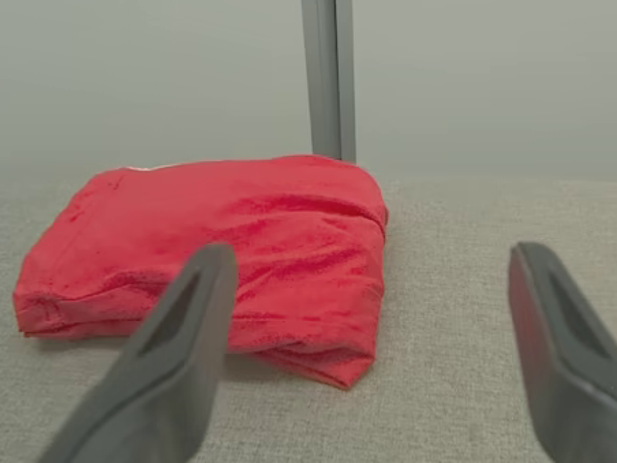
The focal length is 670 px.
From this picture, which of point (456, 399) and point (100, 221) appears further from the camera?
point (100, 221)

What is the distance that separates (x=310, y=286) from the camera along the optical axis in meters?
0.284

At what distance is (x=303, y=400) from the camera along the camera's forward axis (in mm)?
269

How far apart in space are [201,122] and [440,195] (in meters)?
0.497

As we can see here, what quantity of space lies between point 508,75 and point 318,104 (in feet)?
0.759

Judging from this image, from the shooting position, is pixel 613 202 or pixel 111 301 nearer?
pixel 111 301

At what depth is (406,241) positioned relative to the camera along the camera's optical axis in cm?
38.0

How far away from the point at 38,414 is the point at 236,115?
621 mm

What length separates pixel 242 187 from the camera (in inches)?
13.78

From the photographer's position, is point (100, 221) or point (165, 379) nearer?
point (165, 379)

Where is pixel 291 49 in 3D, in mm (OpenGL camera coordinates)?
(-21, 218, -799)

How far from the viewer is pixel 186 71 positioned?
0.840m

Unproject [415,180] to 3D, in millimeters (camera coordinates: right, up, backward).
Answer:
(76, 36, -471)

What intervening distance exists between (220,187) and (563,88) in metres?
0.519

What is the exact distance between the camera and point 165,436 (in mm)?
81

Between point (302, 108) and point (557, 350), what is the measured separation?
770 millimetres

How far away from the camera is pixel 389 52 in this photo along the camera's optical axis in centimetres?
75.7

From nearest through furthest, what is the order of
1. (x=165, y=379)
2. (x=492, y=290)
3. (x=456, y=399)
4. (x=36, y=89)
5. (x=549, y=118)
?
1. (x=165, y=379)
2. (x=456, y=399)
3. (x=492, y=290)
4. (x=549, y=118)
5. (x=36, y=89)

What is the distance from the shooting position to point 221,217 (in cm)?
32.0

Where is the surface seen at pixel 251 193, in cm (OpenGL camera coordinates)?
(-2.8, 1.9, -33.9)

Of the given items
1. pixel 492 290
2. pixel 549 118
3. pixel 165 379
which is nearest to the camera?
pixel 165 379

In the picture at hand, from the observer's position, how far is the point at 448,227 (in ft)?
1.297

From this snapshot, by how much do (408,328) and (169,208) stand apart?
0.128 metres
